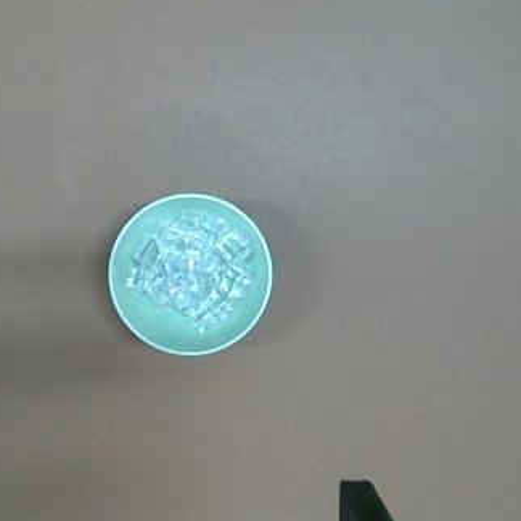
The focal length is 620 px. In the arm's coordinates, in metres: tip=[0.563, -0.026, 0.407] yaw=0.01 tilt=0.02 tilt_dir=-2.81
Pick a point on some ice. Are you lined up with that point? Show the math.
Ice: at (190, 270)
Going straight down, the gripper lands at: (187, 283)
Gap right in the picture ≈ 0.002 m
Gap up in the picture ≈ 0.011 m
Picture right, in the arm's axes = (cos(yaw), sin(yaw)) = (cos(0.01), sin(0.01)) = (1.000, 0.010)
Picture up, in the arm's axes = (-sin(yaw), cos(yaw)) = (-0.010, 1.000)
Move = gap right × picture right + gap up × picture up = 0.002 × (1.000, 0.010) + 0.011 × (-0.010, 1.000) = (0.002, 0.011) m
Goal = tip + move = (0.563, -0.026) + (0.002, 0.011) = (0.565, -0.015) m
Distance to move = √(0.002² + 0.011²) = 0.011 m
Lined up (within 0.02 m)? 0.011 < 0.02, so yes
